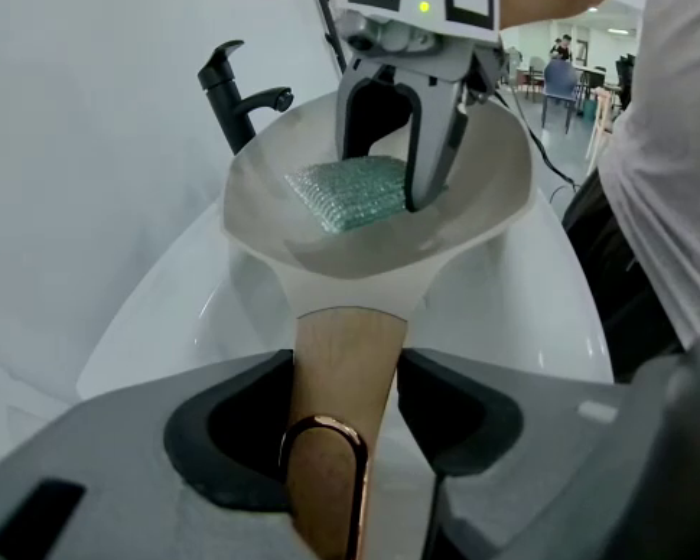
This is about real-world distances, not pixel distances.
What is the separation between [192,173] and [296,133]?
173 mm

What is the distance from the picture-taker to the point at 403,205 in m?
0.15

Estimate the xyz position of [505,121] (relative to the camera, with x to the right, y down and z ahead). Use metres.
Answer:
(0.149, -0.142, 0.146)

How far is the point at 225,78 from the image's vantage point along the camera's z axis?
0.16m

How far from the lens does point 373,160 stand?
0.550 ft

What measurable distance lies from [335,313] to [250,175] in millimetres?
210

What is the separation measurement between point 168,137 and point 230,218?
0.21 m

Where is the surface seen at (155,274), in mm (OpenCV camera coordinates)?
(-209, 2, 188)

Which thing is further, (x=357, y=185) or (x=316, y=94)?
(x=316, y=94)

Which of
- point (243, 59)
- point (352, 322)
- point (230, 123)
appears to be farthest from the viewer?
point (243, 59)

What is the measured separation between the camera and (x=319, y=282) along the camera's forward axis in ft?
0.37

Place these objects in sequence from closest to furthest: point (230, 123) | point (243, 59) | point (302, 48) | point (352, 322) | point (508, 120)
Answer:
1. point (352, 322)
2. point (508, 120)
3. point (230, 123)
4. point (243, 59)
5. point (302, 48)

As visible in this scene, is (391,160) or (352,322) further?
(391,160)

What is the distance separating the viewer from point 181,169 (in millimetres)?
241

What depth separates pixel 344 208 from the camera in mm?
130

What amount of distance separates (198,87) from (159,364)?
0.38 metres

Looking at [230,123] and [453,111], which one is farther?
[230,123]

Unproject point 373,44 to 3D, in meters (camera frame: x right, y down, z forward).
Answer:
(0.017, -0.155, 0.094)

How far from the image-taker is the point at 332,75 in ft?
1.63

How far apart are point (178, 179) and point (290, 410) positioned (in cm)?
33.7

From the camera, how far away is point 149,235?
0.22 meters

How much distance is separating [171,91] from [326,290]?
36.9cm

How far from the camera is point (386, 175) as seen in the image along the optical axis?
0.503 ft
